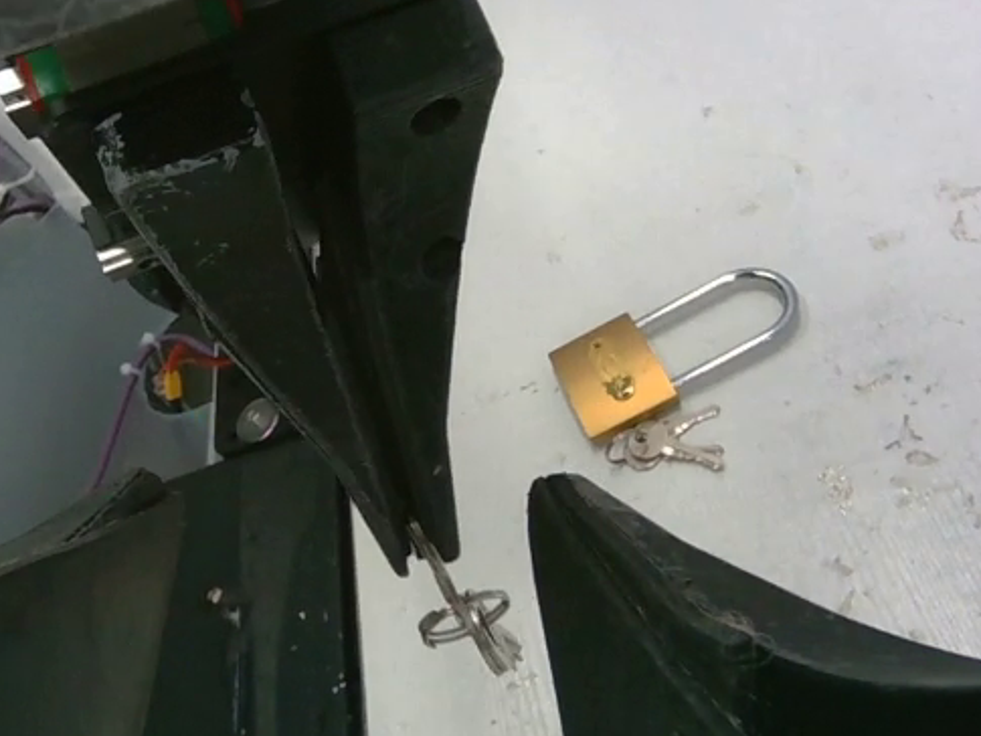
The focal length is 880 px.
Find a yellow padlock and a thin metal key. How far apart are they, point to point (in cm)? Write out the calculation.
Yellow padlock: at (619, 387), depth ≈ 41.9 cm
Thin metal key: at (648, 445), depth ≈ 40.7 cm
Offset in the image plane ≈ 2.9 cm
Depth offset = 41.9 − 40.7 = 1.2 cm
Straight-line distance = √(offset in the image plane² + depth offset²) = √(2.9² + 1.2²) = 3.1 cm
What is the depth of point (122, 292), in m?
0.688
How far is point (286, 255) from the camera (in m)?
0.133
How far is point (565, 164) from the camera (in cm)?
52.8
